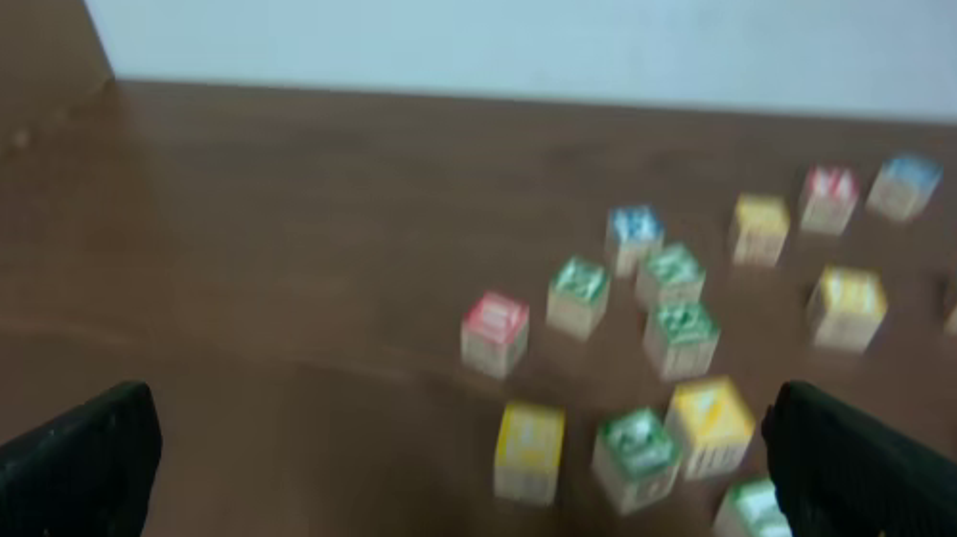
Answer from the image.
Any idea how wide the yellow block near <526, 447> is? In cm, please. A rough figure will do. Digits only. 3
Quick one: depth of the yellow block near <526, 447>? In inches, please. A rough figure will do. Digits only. 12
